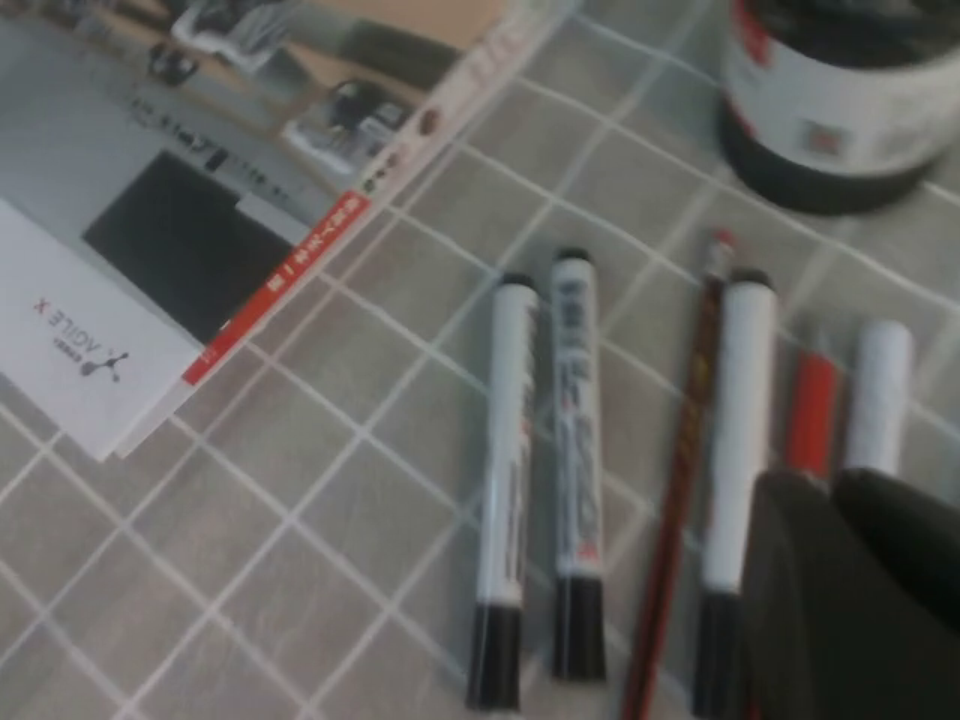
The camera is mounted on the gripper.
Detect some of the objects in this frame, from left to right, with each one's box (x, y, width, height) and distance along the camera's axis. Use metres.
white marker pen: [466, 274, 72, 437]; 0.276 m
white marker pen: [552, 249, 54, 432]; 0.276 m
brown pencil: [620, 231, 114, 489]; 0.283 m
white marker pen: [693, 268, 84, 450]; 0.312 m
white marker pen: [843, 320, 71, 157]; 0.301 m

